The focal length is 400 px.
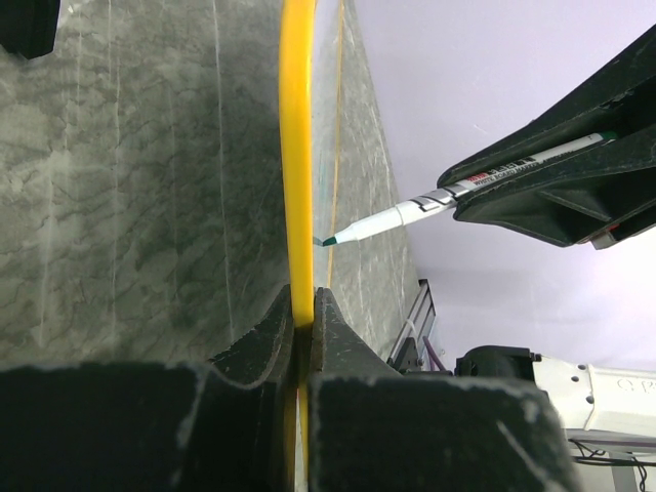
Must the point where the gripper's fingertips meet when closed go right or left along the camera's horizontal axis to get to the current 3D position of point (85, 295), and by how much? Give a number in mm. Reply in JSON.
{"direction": "left", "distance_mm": 93}

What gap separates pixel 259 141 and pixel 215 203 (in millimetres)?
79

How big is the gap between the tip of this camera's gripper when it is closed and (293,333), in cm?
5.0

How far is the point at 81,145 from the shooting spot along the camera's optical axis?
0.172 metres

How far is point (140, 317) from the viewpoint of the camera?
0.608 ft

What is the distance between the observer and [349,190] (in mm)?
455

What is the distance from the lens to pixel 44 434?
3.1cm

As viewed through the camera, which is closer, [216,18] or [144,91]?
[144,91]

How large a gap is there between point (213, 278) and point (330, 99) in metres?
0.293

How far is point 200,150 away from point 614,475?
84.7cm

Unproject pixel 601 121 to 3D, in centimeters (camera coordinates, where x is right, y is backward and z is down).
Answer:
(11.8, -17.1, -5.5)

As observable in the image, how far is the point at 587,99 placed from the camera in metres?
0.165

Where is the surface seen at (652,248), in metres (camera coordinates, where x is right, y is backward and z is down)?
(0.492, -0.598, 0.000)

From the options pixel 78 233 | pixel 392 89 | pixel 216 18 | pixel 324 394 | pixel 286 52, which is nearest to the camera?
pixel 324 394

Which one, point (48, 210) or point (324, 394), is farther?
point (48, 210)

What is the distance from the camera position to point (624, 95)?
0.161m

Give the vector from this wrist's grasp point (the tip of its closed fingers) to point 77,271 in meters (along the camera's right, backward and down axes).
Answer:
(-0.095, -0.012, -0.009)

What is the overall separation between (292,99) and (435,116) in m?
0.643

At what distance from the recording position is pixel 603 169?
0.156 metres

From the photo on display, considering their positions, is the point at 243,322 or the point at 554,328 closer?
the point at 243,322

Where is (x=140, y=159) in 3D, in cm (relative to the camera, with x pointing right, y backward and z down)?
(-9.3, -19.9, -4.5)

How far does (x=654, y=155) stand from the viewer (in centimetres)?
15.1

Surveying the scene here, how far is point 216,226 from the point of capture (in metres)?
0.243

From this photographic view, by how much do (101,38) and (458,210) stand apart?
0.185 m

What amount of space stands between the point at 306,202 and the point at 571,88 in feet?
2.167

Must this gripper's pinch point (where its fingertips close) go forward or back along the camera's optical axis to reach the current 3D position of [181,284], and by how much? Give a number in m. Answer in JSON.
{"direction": "forward", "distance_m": 0.062}

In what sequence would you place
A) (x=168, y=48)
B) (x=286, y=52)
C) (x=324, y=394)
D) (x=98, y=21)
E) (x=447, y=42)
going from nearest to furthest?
(x=324, y=394), (x=286, y=52), (x=98, y=21), (x=168, y=48), (x=447, y=42)
